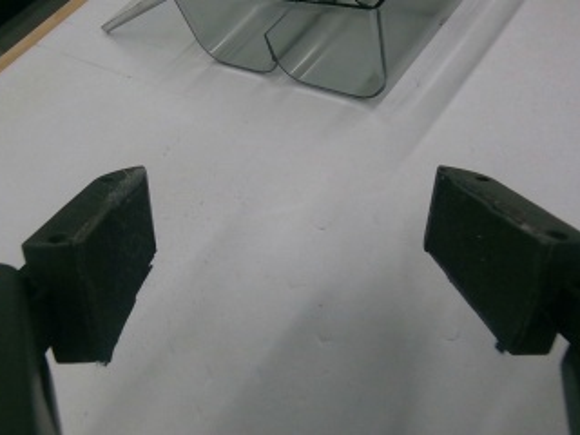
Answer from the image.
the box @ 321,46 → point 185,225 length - 0.093 m.
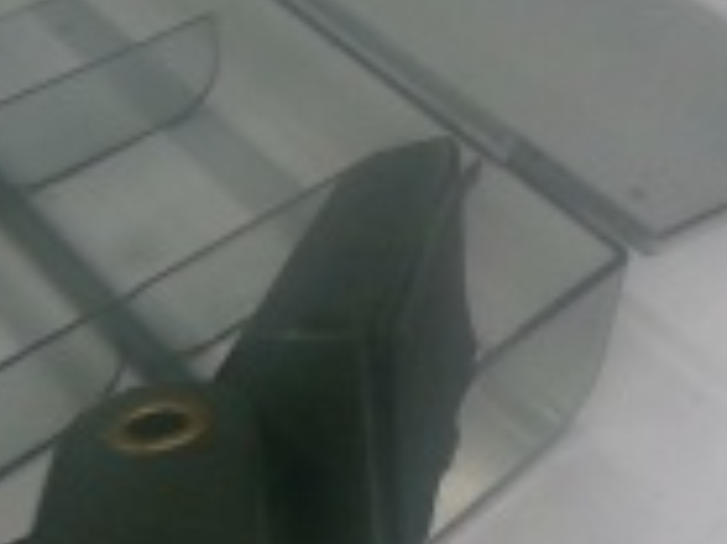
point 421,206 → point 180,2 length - 0.198 m.
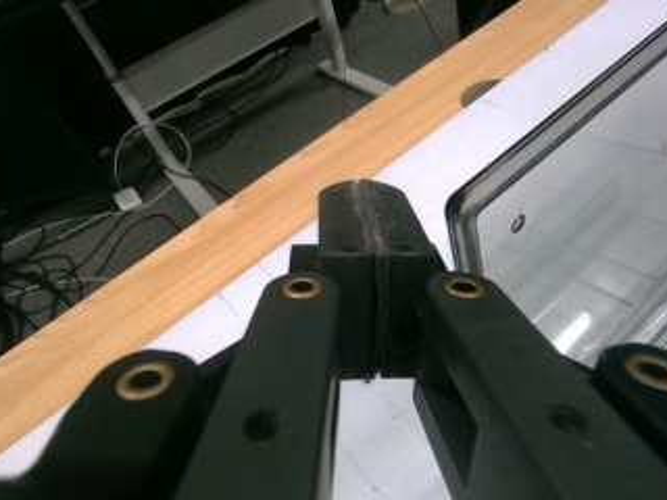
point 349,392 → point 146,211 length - 1.449 m.
